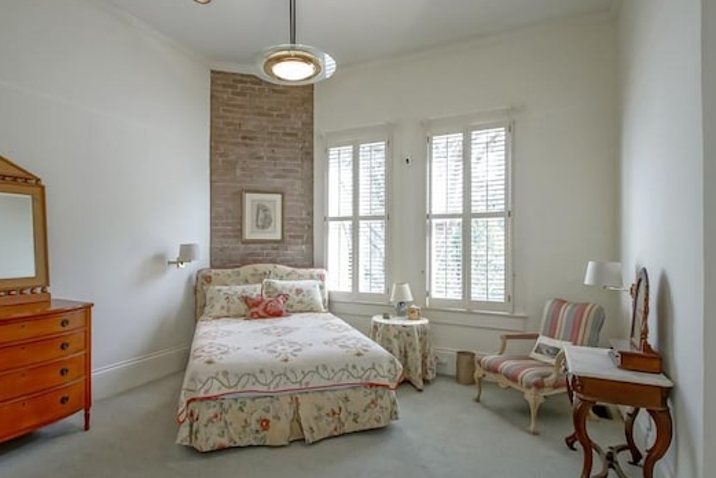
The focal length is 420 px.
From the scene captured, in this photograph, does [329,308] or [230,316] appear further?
[329,308]

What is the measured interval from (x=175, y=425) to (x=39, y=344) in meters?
1.12

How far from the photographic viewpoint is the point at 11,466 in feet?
8.16

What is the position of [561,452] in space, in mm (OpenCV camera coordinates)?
(1339, 1413, 2847)

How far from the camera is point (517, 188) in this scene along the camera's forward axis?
417 cm

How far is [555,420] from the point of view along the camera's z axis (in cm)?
335

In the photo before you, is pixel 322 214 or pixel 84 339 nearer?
pixel 84 339

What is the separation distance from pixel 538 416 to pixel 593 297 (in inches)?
48.0

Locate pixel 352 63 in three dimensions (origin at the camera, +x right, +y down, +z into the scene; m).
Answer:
(-0.07, -2.05, 4.86)

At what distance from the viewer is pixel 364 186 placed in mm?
4843

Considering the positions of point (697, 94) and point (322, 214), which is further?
point (322, 214)

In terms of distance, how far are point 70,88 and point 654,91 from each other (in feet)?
14.0

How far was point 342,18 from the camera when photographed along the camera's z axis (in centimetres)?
389

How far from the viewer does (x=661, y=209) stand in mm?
2433

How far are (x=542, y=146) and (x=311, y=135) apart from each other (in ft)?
8.49

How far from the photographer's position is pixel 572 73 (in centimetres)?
395

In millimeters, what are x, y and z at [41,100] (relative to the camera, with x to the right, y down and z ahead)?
(-2493, -1089, 3143)

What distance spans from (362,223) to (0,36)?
140 inches

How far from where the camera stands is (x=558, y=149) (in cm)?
401

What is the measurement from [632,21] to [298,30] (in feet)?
9.26

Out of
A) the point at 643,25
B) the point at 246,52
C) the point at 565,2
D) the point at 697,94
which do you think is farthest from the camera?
the point at 246,52

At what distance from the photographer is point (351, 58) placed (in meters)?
4.72

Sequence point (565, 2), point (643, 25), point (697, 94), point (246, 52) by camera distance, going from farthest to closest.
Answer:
point (246, 52) > point (565, 2) > point (643, 25) > point (697, 94)
